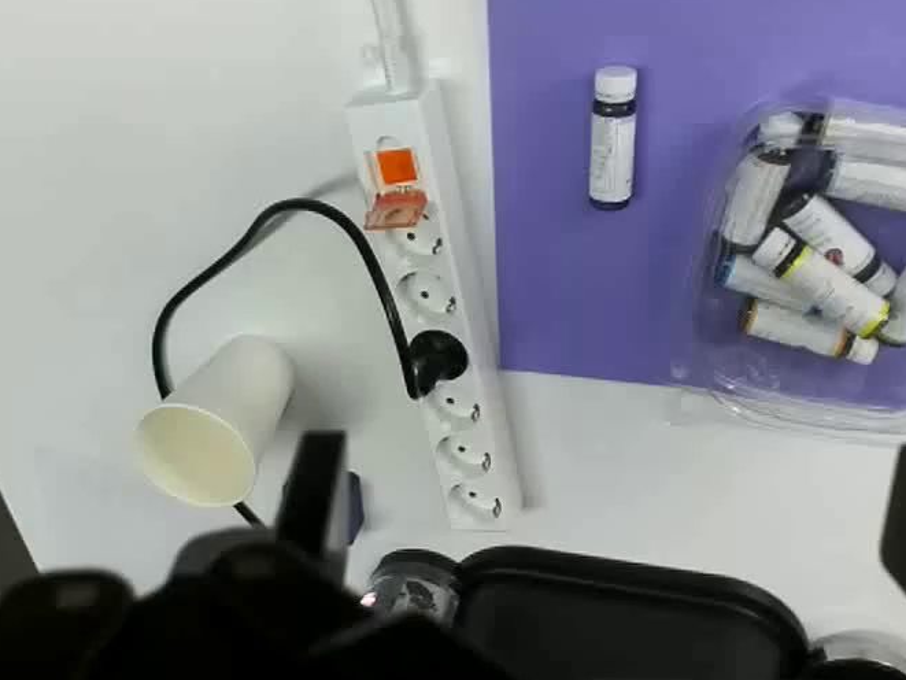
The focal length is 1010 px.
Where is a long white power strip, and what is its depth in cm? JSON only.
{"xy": [402, 139], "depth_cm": 58.1}
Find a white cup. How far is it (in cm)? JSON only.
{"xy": [206, 431], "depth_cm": 70.1}
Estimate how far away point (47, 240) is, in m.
0.742
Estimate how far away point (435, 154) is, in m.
0.592
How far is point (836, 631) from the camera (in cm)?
76.3
